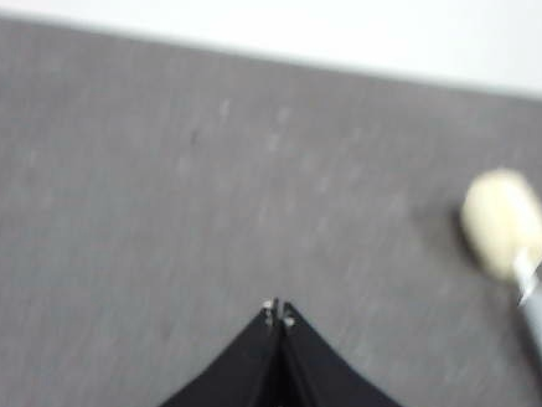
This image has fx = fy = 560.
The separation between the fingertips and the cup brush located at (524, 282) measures 31.1 cm.
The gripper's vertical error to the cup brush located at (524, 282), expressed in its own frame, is 11.4 cm down.
